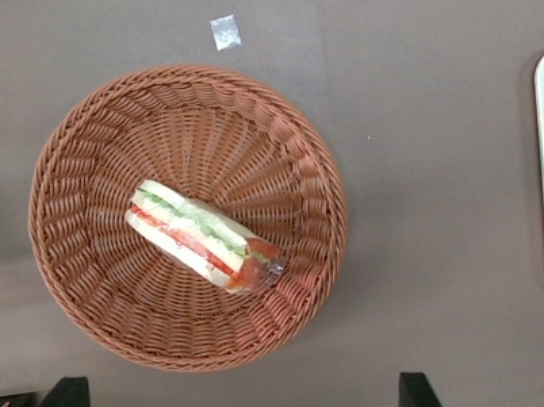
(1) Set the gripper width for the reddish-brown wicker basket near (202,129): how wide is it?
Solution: About 293 mm.
